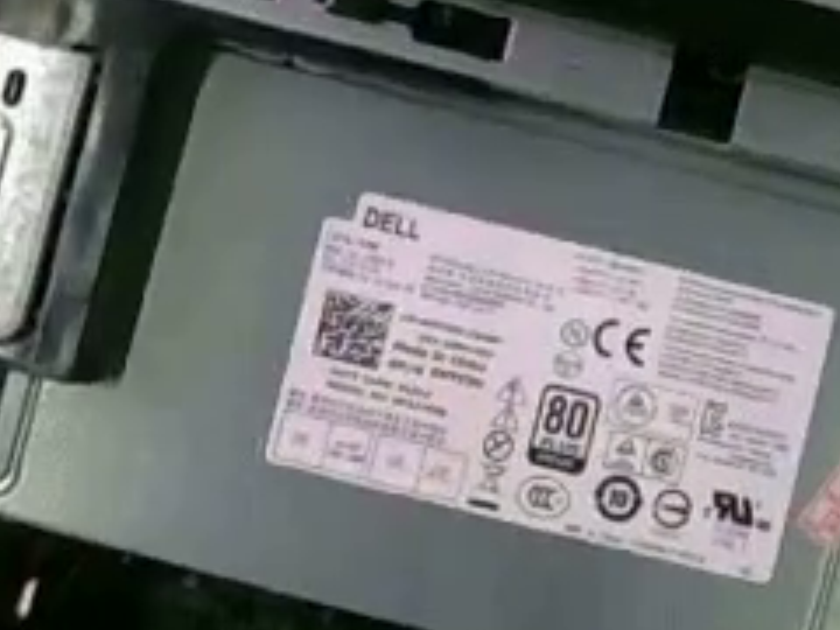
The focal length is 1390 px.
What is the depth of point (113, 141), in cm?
20.9
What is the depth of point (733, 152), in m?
0.21
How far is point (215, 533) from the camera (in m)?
0.21
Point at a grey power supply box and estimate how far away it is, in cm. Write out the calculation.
Position in the image: (547, 386)
Endpoints: (406, 622), (537, 113)
Apparent size = sqrt((537 - 406)**2 + (622 - 113)**2) = 526 px
Physical size ~ 8.0 cm
Depth = focal length * physical size / apparent size = 1390 * 8.0 / 526 = 21.1 cm
